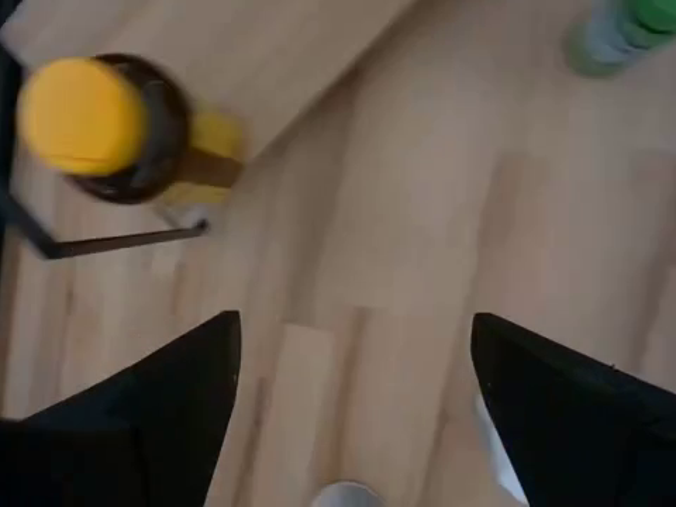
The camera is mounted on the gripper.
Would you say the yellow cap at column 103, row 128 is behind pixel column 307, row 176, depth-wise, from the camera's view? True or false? false
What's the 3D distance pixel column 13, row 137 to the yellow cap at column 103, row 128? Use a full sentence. The actual distance between pixel column 13, row 137 and the yellow cap at column 103, row 128 is close to 25.2 cm.
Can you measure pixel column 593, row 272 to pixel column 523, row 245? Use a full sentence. As the crow flies, pixel column 593, row 272 to pixel column 523, row 245 is 5.6 cm.
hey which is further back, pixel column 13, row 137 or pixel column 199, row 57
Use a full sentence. Between pixel column 199, row 57 and pixel column 13, row 137, the one that lies farther from the camera is pixel column 13, row 137.
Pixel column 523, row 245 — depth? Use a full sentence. From the look of it, pixel column 523, row 245 is 34.7 cm from the camera.
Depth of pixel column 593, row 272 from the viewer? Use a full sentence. The estimated depth of pixel column 593, row 272 from the camera is 34.6 cm.
